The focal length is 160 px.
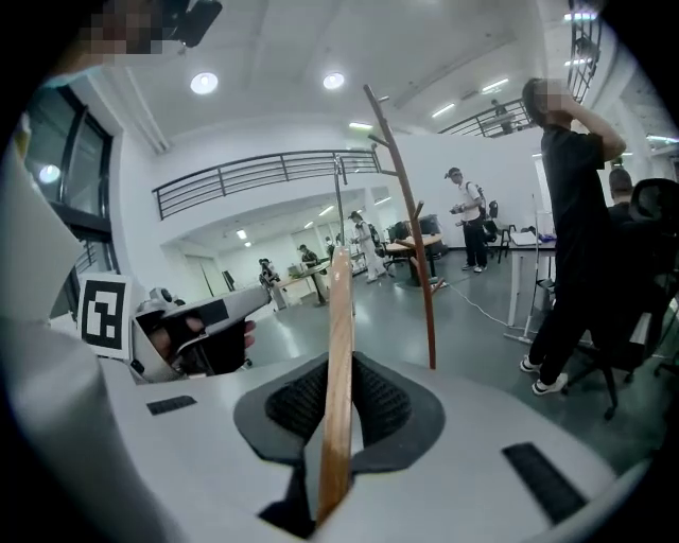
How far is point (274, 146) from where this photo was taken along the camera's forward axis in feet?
11.33

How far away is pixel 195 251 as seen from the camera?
4347 mm

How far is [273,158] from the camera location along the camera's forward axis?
11.130 ft

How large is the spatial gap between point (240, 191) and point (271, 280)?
7.996 feet

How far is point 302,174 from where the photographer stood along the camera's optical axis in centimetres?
381.5

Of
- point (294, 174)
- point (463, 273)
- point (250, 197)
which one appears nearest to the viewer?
point (463, 273)

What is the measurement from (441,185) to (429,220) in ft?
3.46

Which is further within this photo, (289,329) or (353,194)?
(353,194)

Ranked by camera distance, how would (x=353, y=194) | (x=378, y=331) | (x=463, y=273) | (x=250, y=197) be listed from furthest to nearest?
(x=353, y=194)
(x=250, y=197)
(x=463, y=273)
(x=378, y=331)

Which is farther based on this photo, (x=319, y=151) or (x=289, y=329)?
(x=319, y=151)

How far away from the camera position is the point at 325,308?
10.687ft

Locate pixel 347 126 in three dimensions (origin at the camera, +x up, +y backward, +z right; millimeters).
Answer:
(5522, -4788, 156)

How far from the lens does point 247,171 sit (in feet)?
10.29

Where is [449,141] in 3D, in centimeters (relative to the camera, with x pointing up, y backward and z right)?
(319.5, -279.8, 256.1)

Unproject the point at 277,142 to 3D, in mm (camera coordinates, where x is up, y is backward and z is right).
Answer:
(3572, -3478, -1794)

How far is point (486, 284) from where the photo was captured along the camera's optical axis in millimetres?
1955

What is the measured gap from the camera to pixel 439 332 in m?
1.53

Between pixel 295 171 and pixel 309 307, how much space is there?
349.5 centimetres

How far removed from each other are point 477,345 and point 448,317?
0.56m

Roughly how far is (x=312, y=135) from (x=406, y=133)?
4694 mm

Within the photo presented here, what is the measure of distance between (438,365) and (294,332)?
2207mm

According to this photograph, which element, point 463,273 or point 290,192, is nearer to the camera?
point 463,273

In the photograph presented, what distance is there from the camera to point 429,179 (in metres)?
3.65
